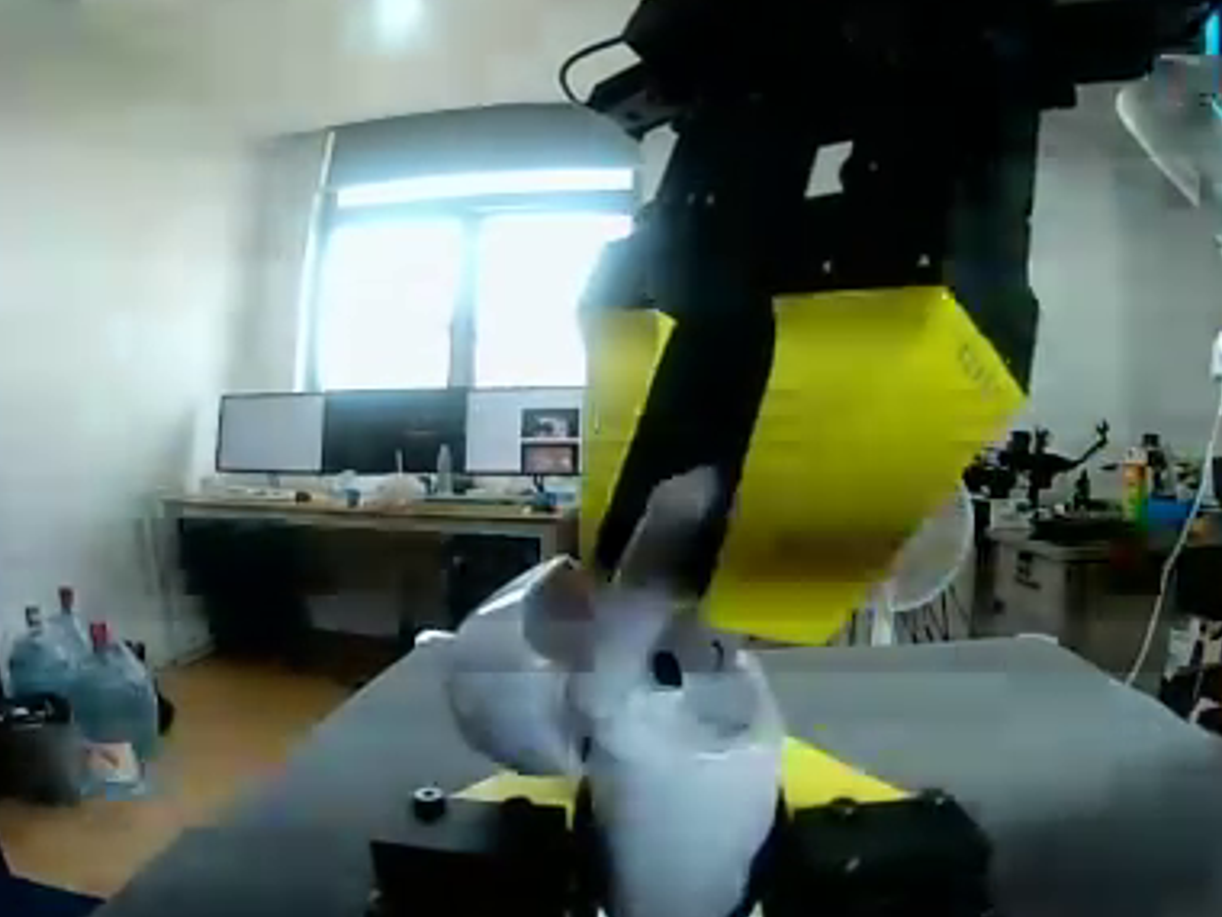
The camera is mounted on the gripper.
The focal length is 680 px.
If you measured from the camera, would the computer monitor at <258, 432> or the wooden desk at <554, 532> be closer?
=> The wooden desk.
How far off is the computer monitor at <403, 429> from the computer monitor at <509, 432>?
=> Approximately 43.4 centimeters.
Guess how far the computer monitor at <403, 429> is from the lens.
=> Approximately 249.9 centimeters.
